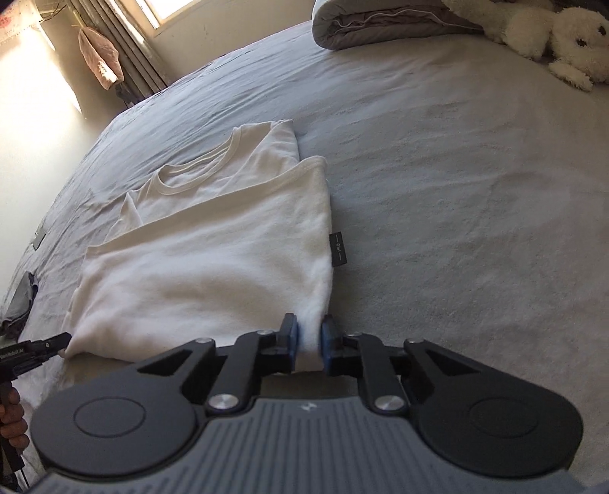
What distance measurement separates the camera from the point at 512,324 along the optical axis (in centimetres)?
12.2

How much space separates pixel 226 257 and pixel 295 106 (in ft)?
0.93

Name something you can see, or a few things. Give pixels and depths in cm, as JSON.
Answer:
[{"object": "small dark side label", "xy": [338, 249], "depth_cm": 17.3}]

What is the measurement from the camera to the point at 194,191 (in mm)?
333

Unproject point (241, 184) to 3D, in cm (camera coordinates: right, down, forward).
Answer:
(-6.9, -7.1, 28.7)

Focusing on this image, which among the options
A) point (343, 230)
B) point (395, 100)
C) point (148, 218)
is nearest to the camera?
point (343, 230)

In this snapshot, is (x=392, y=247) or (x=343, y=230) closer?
(x=392, y=247)

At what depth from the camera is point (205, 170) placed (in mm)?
351

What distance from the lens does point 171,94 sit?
99.5cm

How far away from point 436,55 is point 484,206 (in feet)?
1.06

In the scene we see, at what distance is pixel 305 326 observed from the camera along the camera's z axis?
0.14 meters

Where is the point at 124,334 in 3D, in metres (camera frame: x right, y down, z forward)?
(-0.142, 0.065, 0.181)

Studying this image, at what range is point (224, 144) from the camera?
37.3 centimetres

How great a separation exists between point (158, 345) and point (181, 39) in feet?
8.74

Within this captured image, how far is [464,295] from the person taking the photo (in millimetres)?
145

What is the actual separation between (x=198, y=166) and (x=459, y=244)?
354mm

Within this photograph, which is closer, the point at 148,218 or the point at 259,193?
the point at 259,193

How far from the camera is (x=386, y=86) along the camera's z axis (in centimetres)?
31.4
